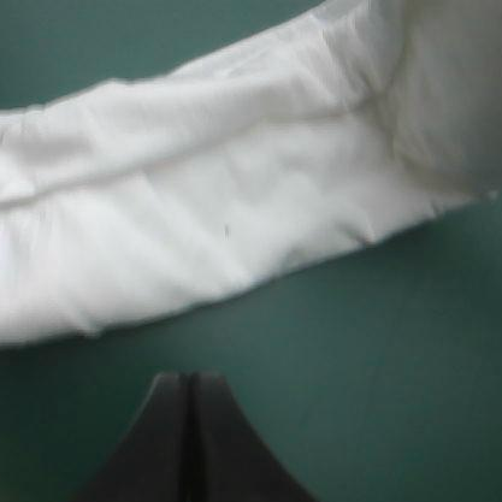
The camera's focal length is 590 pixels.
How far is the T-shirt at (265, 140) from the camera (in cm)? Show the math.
True span ≈ 12.8 cm
Edges: (234, 43), (306, 265)
Span in the image = sqrt((306 - 234)^2 + (265 - 43)^2) = 233 px
Depth = focal length * true span / span in the image = 590 * 12.8 / 233 = 32.4 cm
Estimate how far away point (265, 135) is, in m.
0.316
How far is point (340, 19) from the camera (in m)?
0.320
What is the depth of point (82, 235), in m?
0.298
